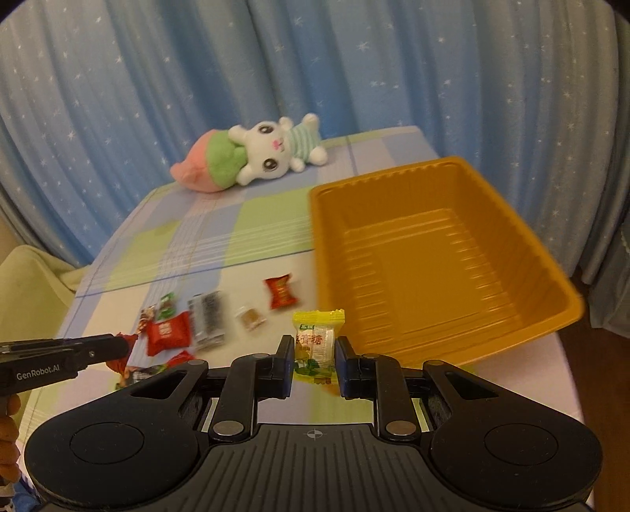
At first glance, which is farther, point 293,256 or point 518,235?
point 293,256

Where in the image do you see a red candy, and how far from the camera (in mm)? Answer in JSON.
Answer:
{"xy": [281, 292], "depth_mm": 340}

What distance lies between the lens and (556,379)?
0.608ft

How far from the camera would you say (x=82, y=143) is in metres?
0.72

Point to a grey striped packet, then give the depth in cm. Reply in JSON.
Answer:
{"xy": [206, 318], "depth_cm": 33.6}

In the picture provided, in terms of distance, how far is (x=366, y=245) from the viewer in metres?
0.37

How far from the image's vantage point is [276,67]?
0.60 metres

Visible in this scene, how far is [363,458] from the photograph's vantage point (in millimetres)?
48

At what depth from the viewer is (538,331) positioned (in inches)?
6.50

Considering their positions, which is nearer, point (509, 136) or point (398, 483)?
point (398, 483)

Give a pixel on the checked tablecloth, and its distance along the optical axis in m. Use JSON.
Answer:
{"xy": [219, 236], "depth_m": 0.488}

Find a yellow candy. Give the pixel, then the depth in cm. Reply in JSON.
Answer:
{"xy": [317, 342], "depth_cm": 14.1}

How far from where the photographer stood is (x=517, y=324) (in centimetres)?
23.6

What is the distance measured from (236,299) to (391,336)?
0.667 ft

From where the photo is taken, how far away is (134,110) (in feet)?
2.19

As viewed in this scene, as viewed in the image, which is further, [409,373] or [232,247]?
[232,247]

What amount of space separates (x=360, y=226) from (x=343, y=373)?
318 mm

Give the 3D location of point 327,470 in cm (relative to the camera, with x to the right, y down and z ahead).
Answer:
(0.3, 3.6, 4.5)

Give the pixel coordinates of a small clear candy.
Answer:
(251, 316)

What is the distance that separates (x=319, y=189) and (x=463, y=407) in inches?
13.55

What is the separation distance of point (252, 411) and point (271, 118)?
0.76 metres

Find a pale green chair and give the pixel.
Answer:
[26,275]

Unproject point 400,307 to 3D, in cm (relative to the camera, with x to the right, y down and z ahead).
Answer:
(9.0, 3.6, 29.5)
